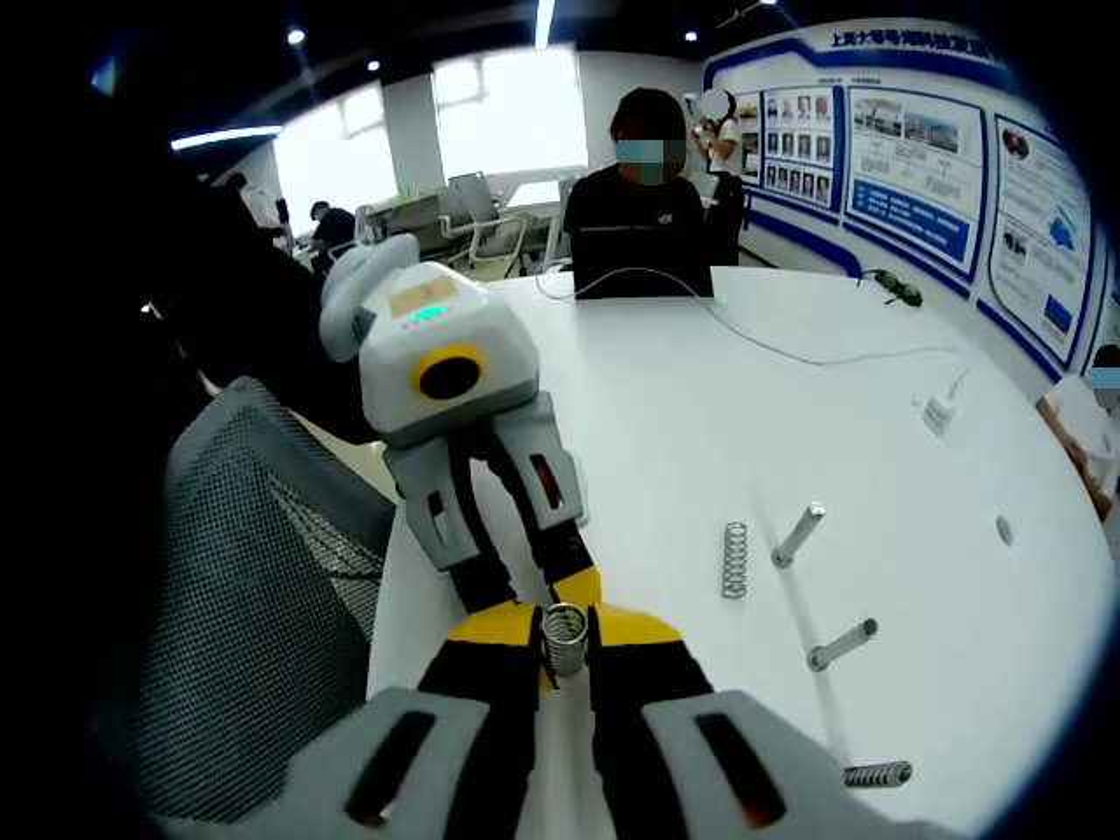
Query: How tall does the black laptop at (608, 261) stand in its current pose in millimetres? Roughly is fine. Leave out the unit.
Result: 102
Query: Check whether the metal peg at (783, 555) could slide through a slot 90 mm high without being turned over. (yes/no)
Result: Yes
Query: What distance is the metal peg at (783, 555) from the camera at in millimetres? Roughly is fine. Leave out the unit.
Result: 206
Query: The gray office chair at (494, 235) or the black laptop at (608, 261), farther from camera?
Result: gray office chair
